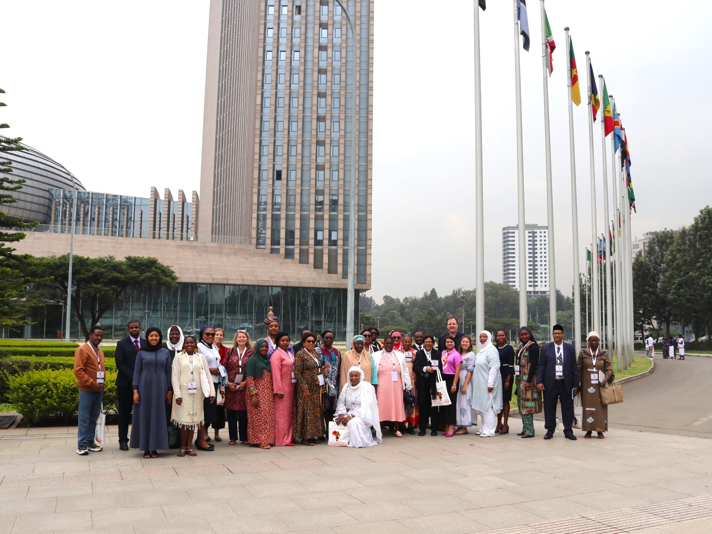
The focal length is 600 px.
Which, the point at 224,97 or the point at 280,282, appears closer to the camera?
the point at 280,282

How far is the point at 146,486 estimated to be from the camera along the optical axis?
6.47 metres

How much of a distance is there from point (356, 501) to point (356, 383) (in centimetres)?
348

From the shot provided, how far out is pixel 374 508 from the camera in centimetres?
572

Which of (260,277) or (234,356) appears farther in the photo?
(260,277)

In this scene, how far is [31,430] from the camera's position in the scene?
10.3 m

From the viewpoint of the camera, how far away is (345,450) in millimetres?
8877

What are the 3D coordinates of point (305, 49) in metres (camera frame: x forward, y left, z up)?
(56.89, 4.73, 20.47)

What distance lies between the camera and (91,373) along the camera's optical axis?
27.9ft

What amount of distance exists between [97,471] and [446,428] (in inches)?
223

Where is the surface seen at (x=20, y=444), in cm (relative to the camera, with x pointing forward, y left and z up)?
(894, 494, -261)

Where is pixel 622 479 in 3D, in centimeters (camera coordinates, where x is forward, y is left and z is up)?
(689, -305, -244)

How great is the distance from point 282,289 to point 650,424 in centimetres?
4281

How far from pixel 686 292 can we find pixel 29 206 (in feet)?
227

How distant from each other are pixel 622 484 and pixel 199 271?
4687 cm

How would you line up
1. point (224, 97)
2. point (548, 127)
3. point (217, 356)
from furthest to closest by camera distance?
point (224, 97)
point (548, 127)
point (217, 356)

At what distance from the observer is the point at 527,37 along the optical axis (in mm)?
15155

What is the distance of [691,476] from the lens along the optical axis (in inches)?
276

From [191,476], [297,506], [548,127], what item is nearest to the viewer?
[297,506]

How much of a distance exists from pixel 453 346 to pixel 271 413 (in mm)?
3390

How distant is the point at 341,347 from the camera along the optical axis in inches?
2059

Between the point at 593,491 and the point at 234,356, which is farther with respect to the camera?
the point at 234,356

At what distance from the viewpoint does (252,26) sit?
63.0 metres
